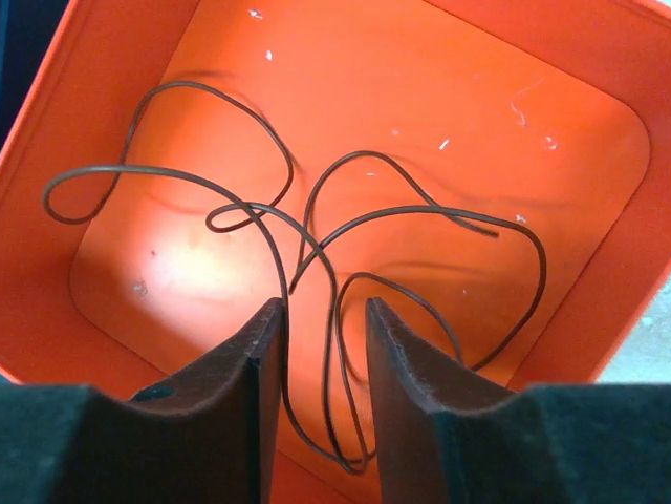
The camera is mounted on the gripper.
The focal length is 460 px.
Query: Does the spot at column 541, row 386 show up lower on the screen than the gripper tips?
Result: Yes.
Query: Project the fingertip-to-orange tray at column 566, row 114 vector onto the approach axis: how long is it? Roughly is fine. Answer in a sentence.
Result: The orange tray lies ahead of the gripper tips, along the gripper axis, by 6 centimetres.
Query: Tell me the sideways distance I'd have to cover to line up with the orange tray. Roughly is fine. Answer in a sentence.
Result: For the fingers to line up with the orange tray, the hand should shift 9 centimetres to the right.
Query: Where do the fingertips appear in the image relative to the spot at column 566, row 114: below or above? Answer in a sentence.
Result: In the image, the fingertips are below the spot at column 566, row 114.
